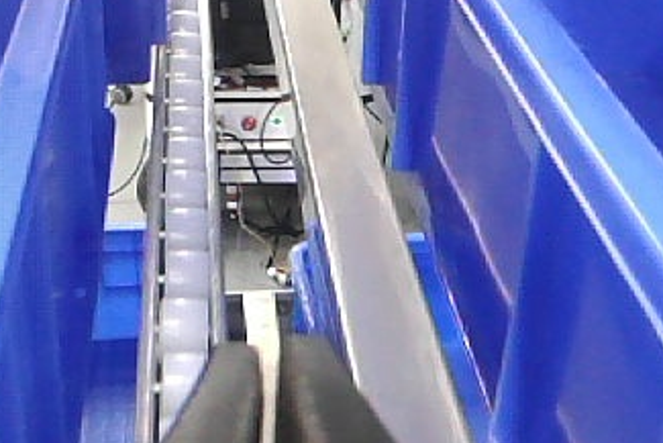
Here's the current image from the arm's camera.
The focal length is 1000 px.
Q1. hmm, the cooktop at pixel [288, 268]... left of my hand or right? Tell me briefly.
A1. This photo doesn't show any cooktop.

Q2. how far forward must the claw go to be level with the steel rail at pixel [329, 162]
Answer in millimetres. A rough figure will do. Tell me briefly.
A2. It's 344 millimeters.

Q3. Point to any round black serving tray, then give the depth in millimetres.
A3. No round black serving tray in view, so I can't say.

